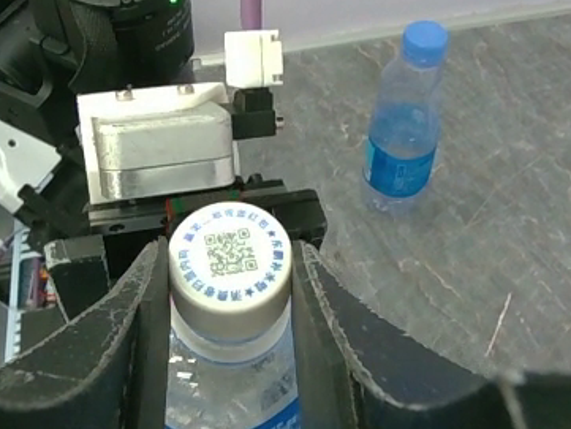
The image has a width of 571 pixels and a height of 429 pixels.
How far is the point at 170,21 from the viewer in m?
0.250

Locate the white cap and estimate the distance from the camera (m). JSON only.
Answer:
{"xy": [231, 255], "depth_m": 0.138}

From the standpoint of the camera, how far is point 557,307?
583 millimetres

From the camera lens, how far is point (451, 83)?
2.385 ft

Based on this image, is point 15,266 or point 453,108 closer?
point 15,266

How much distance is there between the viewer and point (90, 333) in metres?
0.092

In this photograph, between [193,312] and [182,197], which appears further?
[182,197]

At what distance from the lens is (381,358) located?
0.277 feet

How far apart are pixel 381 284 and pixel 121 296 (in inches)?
19.89

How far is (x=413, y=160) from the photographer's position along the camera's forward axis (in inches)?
21.43

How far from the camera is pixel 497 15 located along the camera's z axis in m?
0.794

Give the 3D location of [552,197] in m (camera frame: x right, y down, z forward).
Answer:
(0.271, -0.018, 0.645)

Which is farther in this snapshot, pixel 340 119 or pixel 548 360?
pixel 340 119

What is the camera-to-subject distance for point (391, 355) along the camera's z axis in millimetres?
86

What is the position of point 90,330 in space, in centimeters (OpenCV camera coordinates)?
(-2.9, 1.7, 9.3)

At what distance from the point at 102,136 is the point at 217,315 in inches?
2.91

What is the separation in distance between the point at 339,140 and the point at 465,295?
8.37 inches

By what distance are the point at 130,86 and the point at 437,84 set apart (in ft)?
0.976

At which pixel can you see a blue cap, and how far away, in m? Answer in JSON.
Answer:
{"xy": [423, 40], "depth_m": 0.453}
